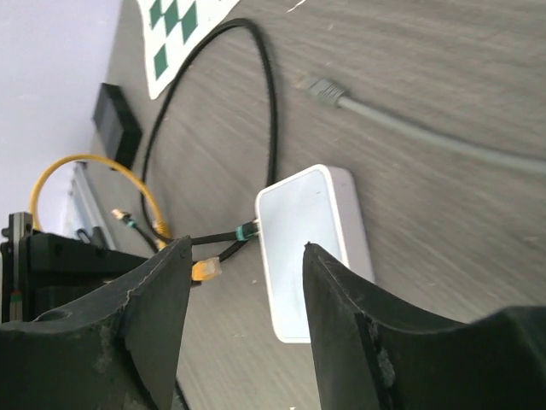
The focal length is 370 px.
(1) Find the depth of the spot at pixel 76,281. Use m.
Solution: approximately 0.222 m
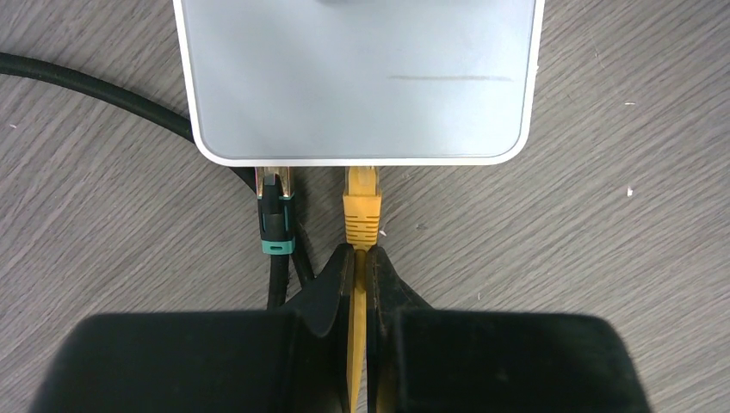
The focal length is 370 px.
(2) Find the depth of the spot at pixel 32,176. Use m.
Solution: approximately 0.146 m
